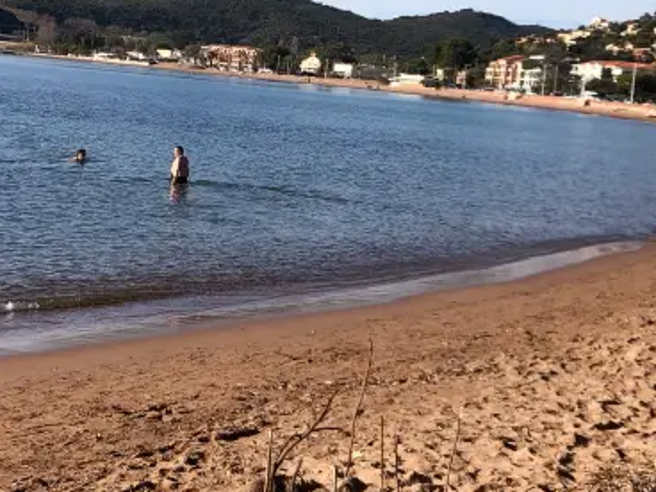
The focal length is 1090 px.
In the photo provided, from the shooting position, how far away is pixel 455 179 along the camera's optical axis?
142 ft

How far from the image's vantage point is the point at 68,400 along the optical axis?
10.3 meters

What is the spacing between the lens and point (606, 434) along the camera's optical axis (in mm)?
8986

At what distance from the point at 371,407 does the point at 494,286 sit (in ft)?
30.8

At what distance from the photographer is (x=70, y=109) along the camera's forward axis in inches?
2999

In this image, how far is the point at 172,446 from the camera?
8732 millimetres

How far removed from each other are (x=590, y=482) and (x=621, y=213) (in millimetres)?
27738

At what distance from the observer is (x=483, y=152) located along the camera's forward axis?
62857 mm

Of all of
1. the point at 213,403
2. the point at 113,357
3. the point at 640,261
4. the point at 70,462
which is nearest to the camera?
the point at 70,462

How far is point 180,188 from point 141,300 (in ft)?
49.8

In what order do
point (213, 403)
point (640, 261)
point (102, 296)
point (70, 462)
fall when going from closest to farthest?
point (70, 462), point (213, 403), point (102, 296), point (640, 261)

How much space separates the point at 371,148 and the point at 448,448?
5130cm

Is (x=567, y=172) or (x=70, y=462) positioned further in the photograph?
(x=567, y=172)

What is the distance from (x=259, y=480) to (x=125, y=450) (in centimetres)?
170

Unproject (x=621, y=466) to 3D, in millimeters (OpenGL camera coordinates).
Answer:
(2129, -1604, -8111)

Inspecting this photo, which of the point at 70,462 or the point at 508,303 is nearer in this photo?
the point at 70,462

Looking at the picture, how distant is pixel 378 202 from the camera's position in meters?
33.0

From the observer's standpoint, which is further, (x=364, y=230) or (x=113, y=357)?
(x=364, y=230)

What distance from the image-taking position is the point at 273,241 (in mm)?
23225

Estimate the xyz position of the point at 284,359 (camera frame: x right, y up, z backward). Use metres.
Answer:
(-0.51, -1.30, -12.46)

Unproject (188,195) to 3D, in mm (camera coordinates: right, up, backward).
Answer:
(-3970, 1437, -30502)

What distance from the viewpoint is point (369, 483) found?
25.0 feet

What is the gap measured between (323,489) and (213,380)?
3.96m
